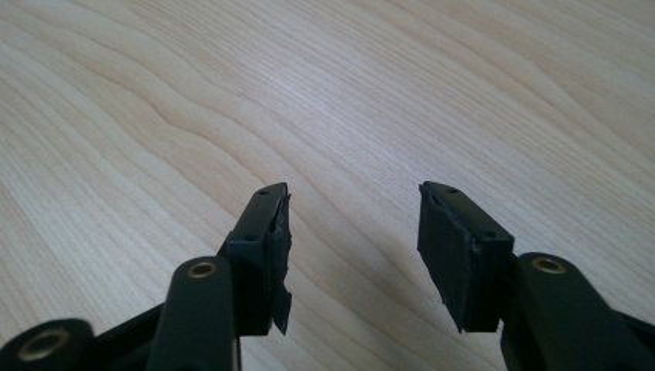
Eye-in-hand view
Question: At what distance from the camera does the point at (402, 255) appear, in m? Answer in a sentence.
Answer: Relative to the camera, the point at (402, 255) sits at a depth of 0.126 m.

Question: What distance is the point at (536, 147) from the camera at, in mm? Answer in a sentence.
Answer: Along the camera's viewing axis, the point at (536, 147) is 138 mm out.

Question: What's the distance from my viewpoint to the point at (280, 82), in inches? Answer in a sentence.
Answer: The point at (280, 82) lies at roughly 6.2 in from the camera.

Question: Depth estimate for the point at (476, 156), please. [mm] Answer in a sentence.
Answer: The z-distance from the camera to the point at (476, 156) is 138 mm.

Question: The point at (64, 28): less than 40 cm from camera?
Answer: Yep

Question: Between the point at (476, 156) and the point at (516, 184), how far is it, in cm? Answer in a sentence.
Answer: The distance from the point at (516, 184) to the point at (476, 156) is 1.9 cm.

